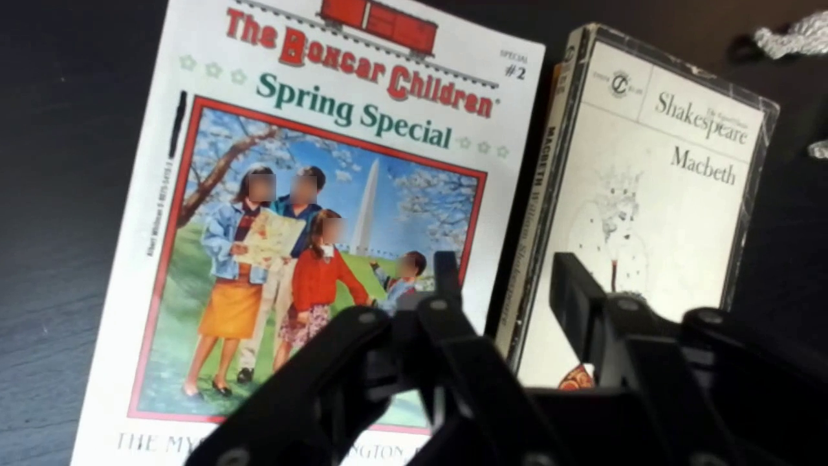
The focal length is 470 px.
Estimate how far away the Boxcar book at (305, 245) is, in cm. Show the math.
Physical span ≈ 13.6 cm
Endpoints: (125, 208), (492, 285)
Apparent span = √((492 − 125)² + (285 − 208)²) = 375 px
Distance from the camera = focal length × physical span ÷ apparent span = 470 × 13.6 ÷ 375 = 17.0 cm
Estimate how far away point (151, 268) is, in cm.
16.1
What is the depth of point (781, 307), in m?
0.280
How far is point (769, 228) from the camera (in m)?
0.271
